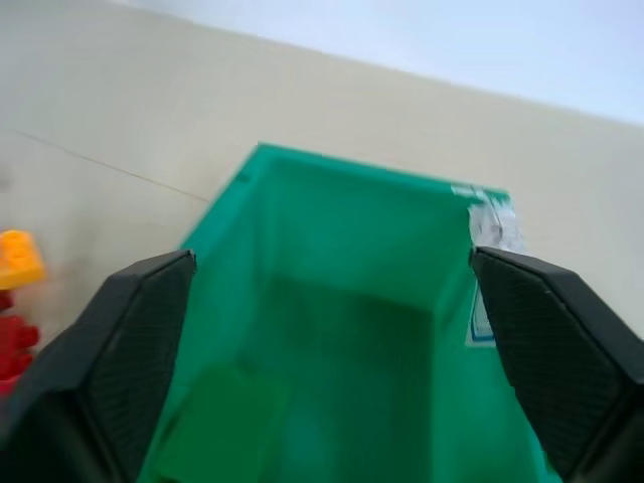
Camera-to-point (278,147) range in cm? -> 21.9 centimeters
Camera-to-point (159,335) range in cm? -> 7.6 centimeters
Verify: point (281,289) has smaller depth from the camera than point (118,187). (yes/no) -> yes
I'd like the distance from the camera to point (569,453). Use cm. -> 6.6 centimeters
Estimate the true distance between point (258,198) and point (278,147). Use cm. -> 3.3 centimeters
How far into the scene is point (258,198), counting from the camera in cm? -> 20.6 centimeters
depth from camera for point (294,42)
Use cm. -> 56.0 centimeters
